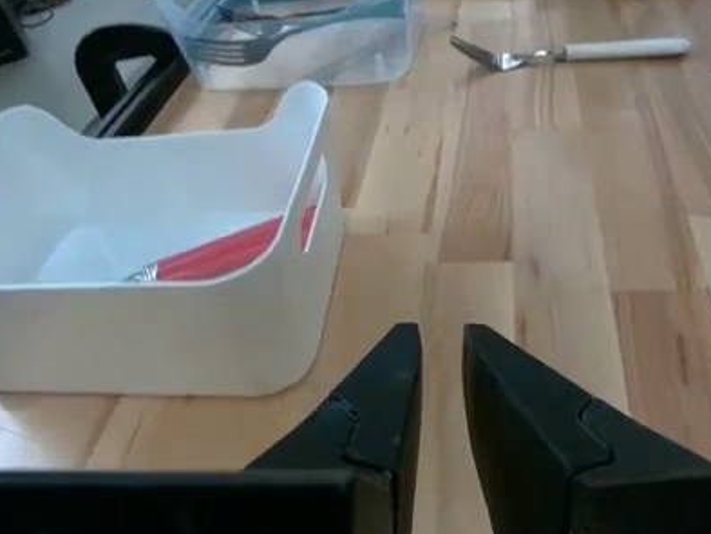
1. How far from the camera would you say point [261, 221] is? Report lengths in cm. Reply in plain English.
The camera is 34.4 centimeters from point [261, 221].
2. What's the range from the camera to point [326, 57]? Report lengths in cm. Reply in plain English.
Depth: 44.5 centimeters.
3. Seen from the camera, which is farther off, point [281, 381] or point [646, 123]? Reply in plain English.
Looks like point [646, 123].
